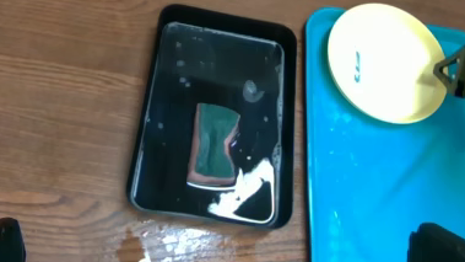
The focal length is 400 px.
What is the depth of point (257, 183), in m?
0.478
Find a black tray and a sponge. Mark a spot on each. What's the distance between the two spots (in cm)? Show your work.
Black tray: at (222, 63), depth ≈ 53.6 cm
Sponge: at (211, 167), depth ≈ 47.2 cm
Difference in the image plane ≈ 13.0 cm
Depth difference = 53.6 - 47.2 = 6.4 cm
Total distance = √(difference in the image plane² + depth difference²) = √(13.0² + 6.4²) = 14.5 cm
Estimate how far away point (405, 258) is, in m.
0.481
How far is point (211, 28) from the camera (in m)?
0.548
